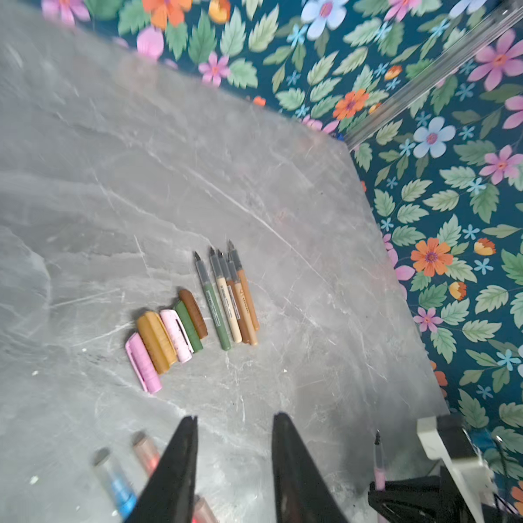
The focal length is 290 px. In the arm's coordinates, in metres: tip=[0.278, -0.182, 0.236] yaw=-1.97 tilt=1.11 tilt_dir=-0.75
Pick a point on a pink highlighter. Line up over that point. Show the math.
Pink highlighter: at (137, 351)
Going straight down, the gripper lands at: (87, 445)
Gap right in the picture ≈ 0.025 m
Gap up in the picture ≈ 0.075 m
Picture right, in the arm's axes = (cos(yaw), sin(yaw)) = (cos(-1.97), sin(-1.97)) = (-0.389, -0.921)
Picture up, in the arm's axes = (-sin(yaw), cos(yaw)) = (0.921, -0.389)
Move = gap right * picture right + gap up * picture up = 0.025 * (-0.389, -0.921) + 0.075 * (0.921, -0.389) = (0.059, -0.052) m
New position = tip + move = (0.278, -0.182) + (0.059, -0.052) = (0.337, -0.234) m
Length of the move = sqrt(0.059^2 + (-0.052)^2) = 0.079 m
Lined up to begin with (within 0.02 m)? 0.079 >= 0.02, so no
